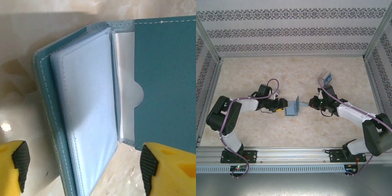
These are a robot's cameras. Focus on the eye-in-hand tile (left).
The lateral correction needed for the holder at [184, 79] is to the right.
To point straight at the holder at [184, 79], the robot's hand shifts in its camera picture up.
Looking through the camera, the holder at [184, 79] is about 5 inches away.
